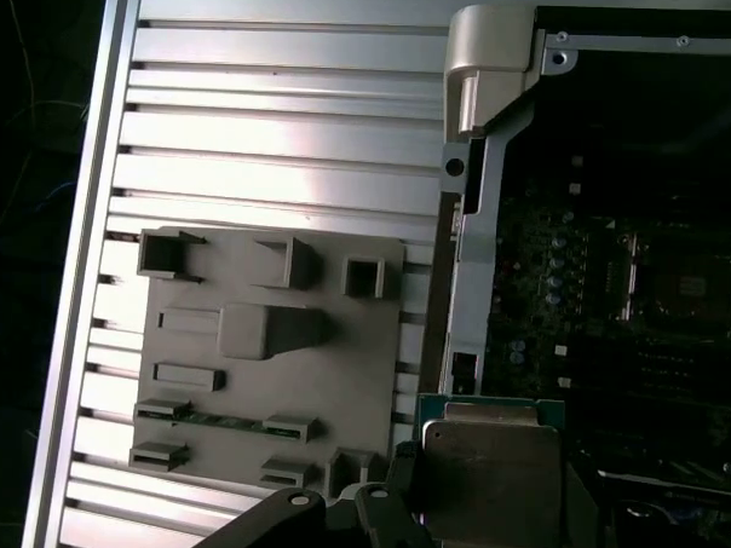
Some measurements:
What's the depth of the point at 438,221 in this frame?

347 mm

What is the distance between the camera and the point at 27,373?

1156 mm

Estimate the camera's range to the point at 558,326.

326 mm

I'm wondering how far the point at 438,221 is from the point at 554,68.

151 mm

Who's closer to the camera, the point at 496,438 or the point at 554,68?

The point at 496,438

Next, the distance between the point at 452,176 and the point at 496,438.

127 mm

